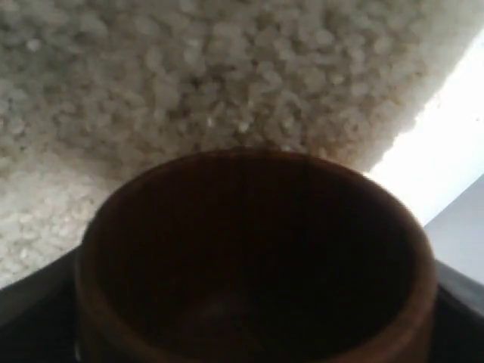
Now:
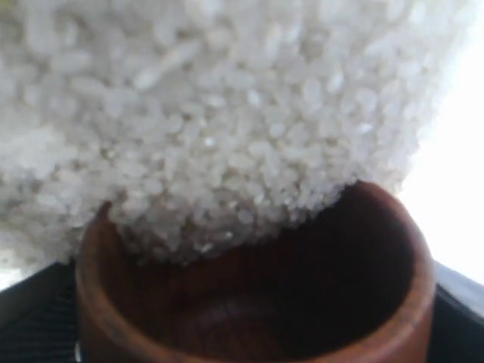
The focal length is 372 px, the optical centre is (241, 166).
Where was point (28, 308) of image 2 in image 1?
on the gripper
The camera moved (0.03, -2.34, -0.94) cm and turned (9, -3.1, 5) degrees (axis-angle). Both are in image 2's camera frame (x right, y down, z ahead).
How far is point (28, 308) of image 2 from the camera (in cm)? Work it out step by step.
Same point in image 1: it moves with the camera, so can't triangulate
Depth by eye ≈ 7.1 cm
